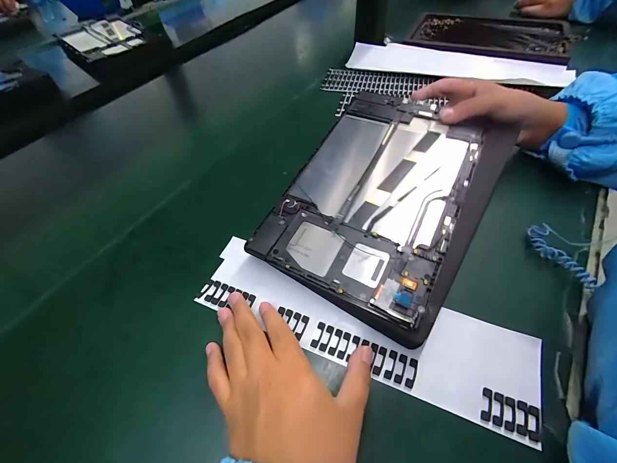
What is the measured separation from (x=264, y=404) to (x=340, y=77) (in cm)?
46.9

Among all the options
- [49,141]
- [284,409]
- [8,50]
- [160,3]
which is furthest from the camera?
[160,3]

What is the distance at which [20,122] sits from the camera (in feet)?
1.480

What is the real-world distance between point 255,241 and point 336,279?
3.06 inches

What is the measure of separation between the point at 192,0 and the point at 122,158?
0.618m

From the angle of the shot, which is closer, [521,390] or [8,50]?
[521,390]

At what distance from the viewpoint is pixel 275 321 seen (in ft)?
0.691

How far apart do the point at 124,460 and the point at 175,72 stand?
0.699 metres

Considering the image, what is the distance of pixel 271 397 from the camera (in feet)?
0.531

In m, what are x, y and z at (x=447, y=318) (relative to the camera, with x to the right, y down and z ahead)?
(0.110, 0.068, 0.223)

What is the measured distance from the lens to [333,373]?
0.670 feet

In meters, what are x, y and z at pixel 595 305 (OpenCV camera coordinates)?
(0.195, 0.050, 0.193)

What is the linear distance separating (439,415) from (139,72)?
744mm

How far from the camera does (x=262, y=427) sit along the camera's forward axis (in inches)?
6.04

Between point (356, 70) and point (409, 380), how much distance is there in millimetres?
462

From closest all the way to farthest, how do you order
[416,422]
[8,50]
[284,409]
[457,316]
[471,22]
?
[284,409] → [416,422] → [457,316] → [471,22] → [8,50]

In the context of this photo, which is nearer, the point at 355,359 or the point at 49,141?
the point at 355,359

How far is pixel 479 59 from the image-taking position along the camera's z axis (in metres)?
0.457

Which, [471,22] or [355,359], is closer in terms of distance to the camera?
[355,359]

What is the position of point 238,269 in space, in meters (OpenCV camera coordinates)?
(-0.063, 0.034, 0.252)

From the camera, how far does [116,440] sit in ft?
0.703

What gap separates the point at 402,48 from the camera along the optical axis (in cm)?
49.3

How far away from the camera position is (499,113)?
0.923ft
